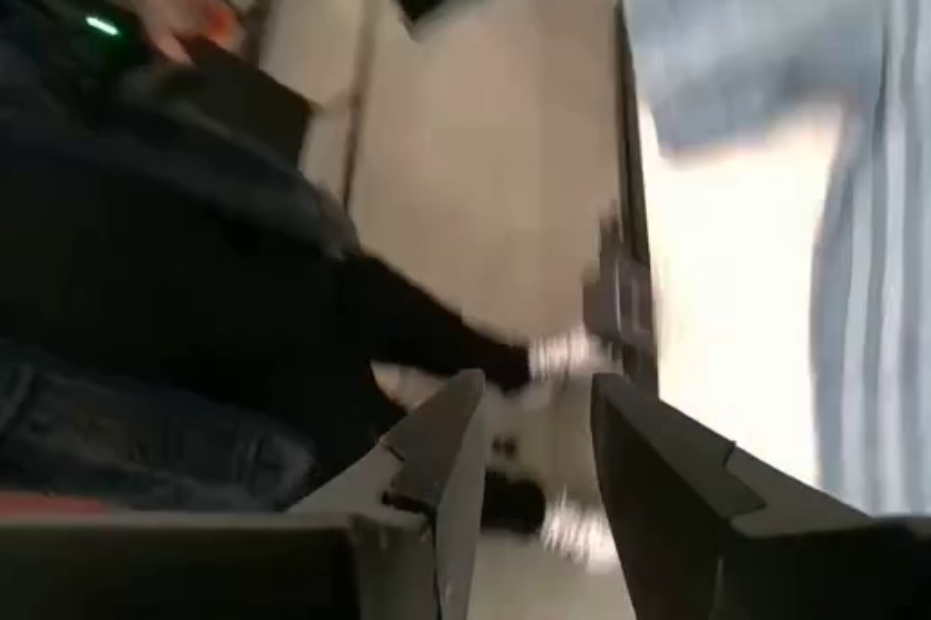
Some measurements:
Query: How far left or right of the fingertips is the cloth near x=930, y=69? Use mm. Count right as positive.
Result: 249
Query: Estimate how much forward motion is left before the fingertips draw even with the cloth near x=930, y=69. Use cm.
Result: 26.3
